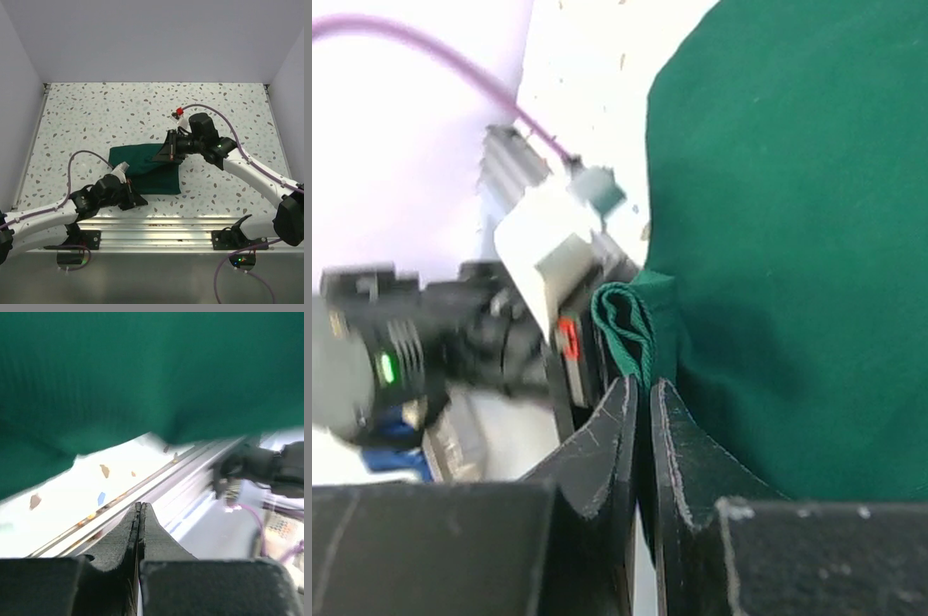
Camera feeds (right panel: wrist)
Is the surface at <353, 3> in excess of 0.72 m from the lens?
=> No.
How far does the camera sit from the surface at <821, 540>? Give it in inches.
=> Roughly 1.2 in from the viewpoint.
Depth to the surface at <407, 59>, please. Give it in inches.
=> Looks like 24.1 in.
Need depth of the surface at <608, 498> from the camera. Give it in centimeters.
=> Approximately 7.3 cm.
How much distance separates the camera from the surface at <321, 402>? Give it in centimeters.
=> The camera is 26.0 cm from the surface at <321, 402>.
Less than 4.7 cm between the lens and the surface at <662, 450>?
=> No.
